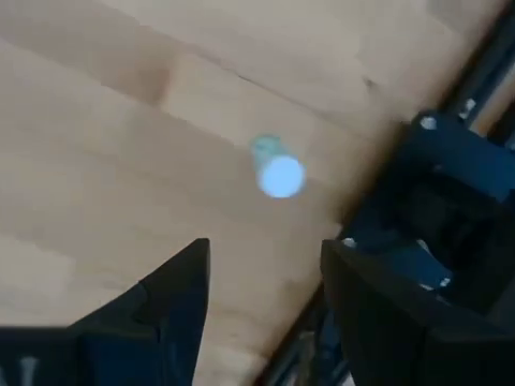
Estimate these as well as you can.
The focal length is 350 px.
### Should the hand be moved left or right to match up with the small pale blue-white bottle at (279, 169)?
Right.

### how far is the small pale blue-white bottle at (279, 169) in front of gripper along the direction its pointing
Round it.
10 centimeters.

